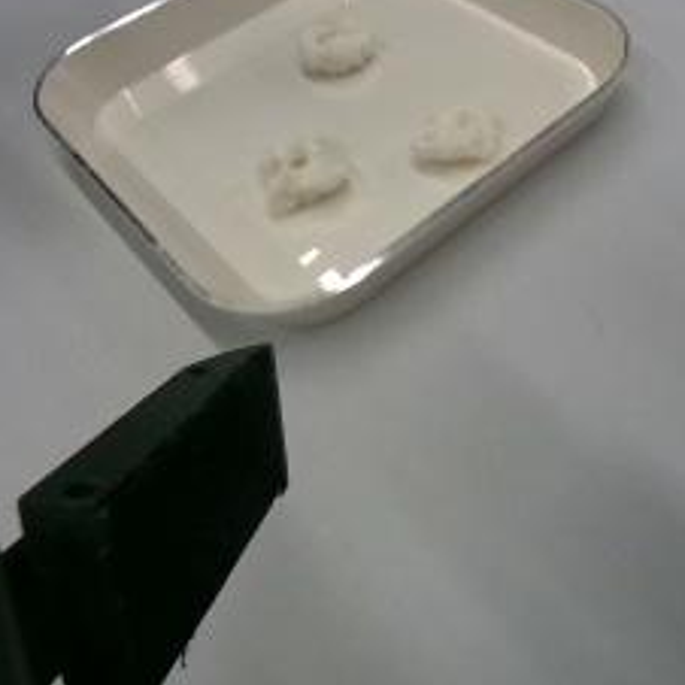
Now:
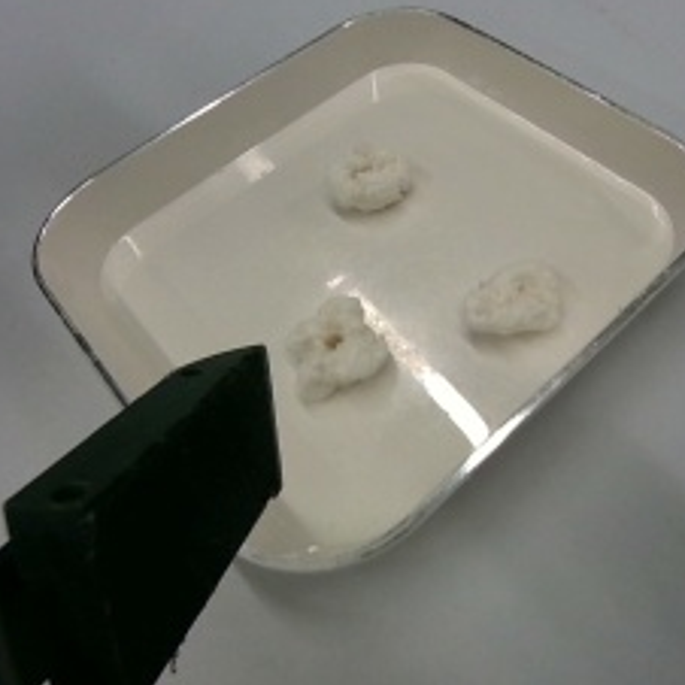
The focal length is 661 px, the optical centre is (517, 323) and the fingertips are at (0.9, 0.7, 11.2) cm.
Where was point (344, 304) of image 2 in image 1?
[308, 133]
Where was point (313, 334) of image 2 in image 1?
[281, 156]
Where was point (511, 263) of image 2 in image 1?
[456, 111]
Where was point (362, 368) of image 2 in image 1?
[322, 180]
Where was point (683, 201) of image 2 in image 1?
[603, 55]
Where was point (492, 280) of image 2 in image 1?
[438, 117]
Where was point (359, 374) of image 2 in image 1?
[319, 186]
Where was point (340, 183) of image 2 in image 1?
[310, 46]
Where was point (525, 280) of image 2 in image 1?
[467, 117]
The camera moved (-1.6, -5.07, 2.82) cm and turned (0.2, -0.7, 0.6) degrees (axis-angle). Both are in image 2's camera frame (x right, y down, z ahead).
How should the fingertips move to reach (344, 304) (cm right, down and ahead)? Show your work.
Match in image 1: (308, 133)
Lens distortion: small
Corrected for the turn = (308, 133) rotated by (-0.2, 0.7, -0.6) degrees = (315, 138)
Shift in y = 138 − 304 = -166 px
Pixels from centre = 138 − 323 = -185 px
Depth = (focal length × move down − pixels from centre × move ahead) ÷ shift = (661 × (-5.07) − (-185) × 2.82) ÷ (-166) = (-3351.27 − (-521.7)) ÷ (-166) = -2829.57 ÷ (-166) = 17.0 cm
Right of the camera = (x − centre x) × depth ÷ focal length = (344 − 517) × 17.0 ÷ 661 = -4.4 cm
Down from the camera = (y − centre y) × depth ÷ focal length = (304 − 323) × 17.0 ÷ 661 = -0.5 cm
From the fingertips = (right, down, depth) − fingertips = (-4.4, -0.5, 17.0) − (0.9, 0.7, 11.2) = (-5.3, -1.2, 5.8) cm
If I closed now, would that point be between the fingertips? no
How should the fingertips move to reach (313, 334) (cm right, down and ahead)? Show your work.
Match in image 1: (281, 156)
Lens distortion: small
Corrected for the turn = (281, 156) rotated by (-0.2, 0.7, -0.6) degrees = (289, 162)
Shift in y = 162 − 334 = -172 px
Pixels from centre = 162 − 323 = -161 px
Depth = (focal length × move down − pixels from centre × move ahead) ÷ shift = (661 × (-5.07) − (-161) × 2.82) ÷ (-172) = (-3351.27 − (-454.02)) ÷ (-172) = -2897.25 ÷ (-172) = 16.8 cm
Right of the camera = (x − centre x) × depth ÷ focal length = (313 − 517) × 16.8 ÷ 661 = -5.2 cm
Down from the camera = (y − centre y) × depth ÷ focal length = (334 − 323) × 16.8 ÷ 661 = 0.3 cm
From the fingertips = (right, down, depth) − fingertips = (-5.2, 0.3, 16.8) − (0.9, 0.7, 11.2) = (-6.1, -0.4, 5.6) cm
If I closed now, would that point be between the fingertips? no
